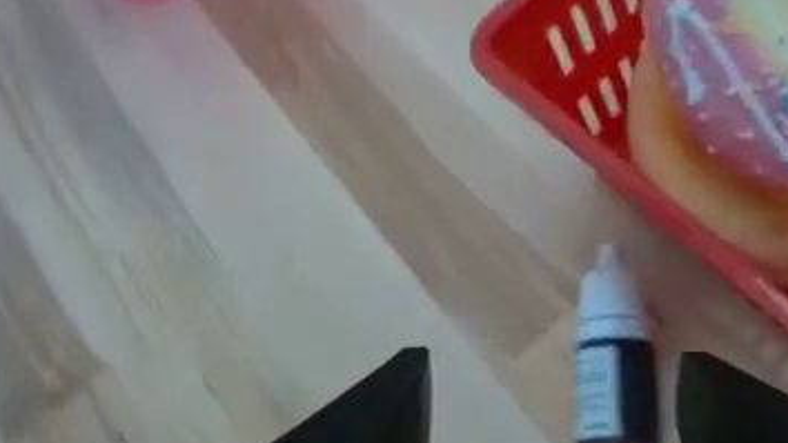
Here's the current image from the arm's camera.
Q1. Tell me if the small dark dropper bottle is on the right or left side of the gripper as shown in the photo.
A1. right

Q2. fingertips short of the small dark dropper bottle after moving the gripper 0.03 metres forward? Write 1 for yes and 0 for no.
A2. 1

